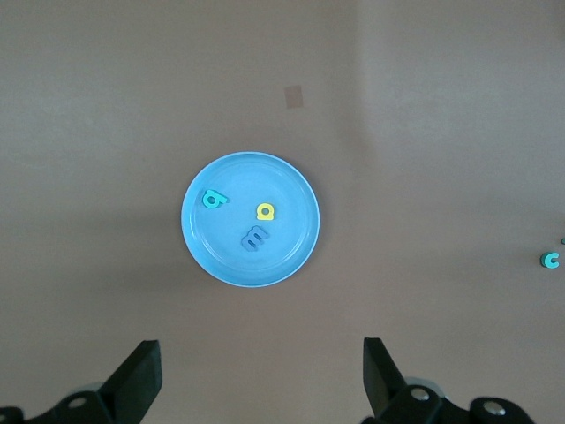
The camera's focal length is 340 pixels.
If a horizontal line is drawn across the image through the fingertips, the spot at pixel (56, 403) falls below it.
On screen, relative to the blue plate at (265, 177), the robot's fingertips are lower.
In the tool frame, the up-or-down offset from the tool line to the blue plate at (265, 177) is 89 millimetres up.
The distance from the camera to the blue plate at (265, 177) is 499 millimetres.
